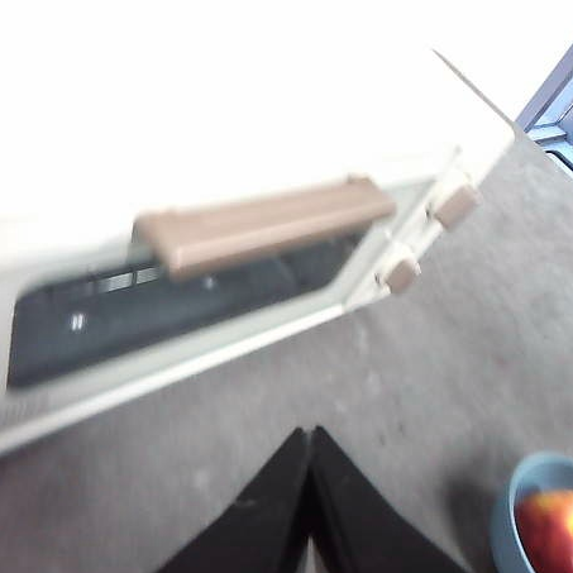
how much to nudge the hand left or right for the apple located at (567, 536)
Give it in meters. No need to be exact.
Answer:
The left/right gap between the gripper fingers and the apple located at (567, 536) measures 0.17 meters to the right.
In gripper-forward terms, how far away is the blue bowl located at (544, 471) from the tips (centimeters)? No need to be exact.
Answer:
Counting only the direction the gripper points, the blue bowl located at (544, 471) is ahead of the jaw tips by 26 centimeters.
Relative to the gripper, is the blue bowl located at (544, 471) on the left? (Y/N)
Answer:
N.
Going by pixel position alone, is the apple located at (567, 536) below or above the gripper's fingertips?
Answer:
In the image, the apple located at (567, 536) is below the gripper's fingertips.
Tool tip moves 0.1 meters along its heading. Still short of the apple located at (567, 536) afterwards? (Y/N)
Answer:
Y.
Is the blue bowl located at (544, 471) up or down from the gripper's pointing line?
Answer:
To aim directly at the blue bowl located at (544, 471), the end effector must shift, in its own frame, down.
